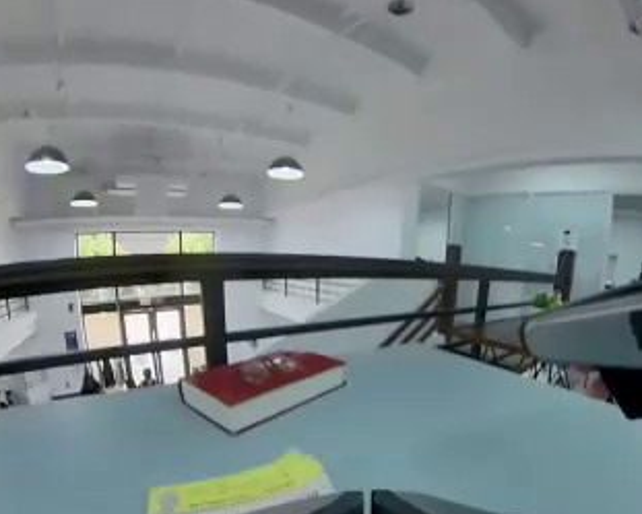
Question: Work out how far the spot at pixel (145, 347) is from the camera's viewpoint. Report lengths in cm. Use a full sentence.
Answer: The camera sees the spot at pixel (145, 347) at a depth of 74.4 cm.

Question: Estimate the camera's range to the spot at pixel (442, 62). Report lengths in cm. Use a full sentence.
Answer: From where the picture was taken, the spot at pixel (442, 62) is about 394.8 cm away.

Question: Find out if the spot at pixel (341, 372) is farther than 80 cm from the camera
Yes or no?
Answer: No

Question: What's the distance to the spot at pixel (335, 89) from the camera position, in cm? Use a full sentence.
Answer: The estimated depth of the spot at pixel (335, 89) from the camera is 477.2 cm.

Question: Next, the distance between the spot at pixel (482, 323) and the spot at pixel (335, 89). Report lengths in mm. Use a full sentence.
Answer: The real-world distance between the spot at pixel (482, 323) and the spot at pixel (335, 89) is approximately 4459 mm.

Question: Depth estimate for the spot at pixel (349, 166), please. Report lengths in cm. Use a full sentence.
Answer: The spot at pixel (349, 166) has a depth from the camera of 545.6 cm.

